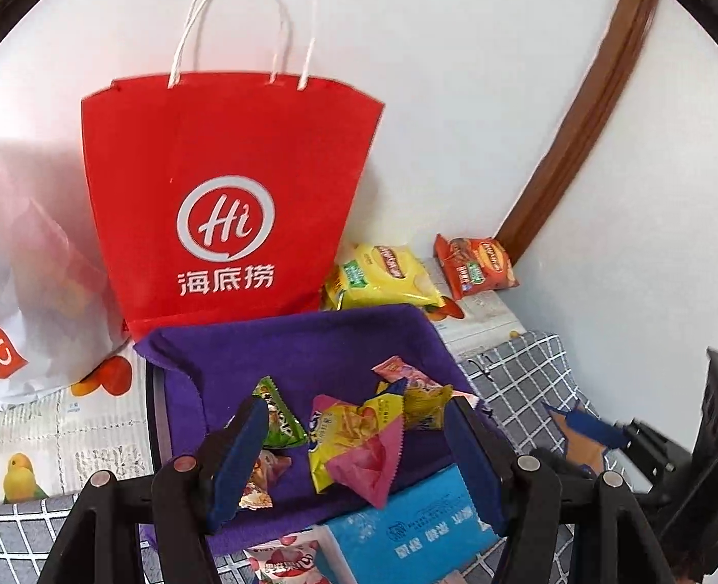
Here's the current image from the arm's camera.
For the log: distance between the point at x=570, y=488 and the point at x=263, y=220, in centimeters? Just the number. 26.8
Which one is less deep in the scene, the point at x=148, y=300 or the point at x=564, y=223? point at x=148, y=300
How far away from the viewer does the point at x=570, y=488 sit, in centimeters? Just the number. 5.8
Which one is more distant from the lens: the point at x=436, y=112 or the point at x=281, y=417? point at x=436, y=112
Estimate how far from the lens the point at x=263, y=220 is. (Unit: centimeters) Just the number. 25.7
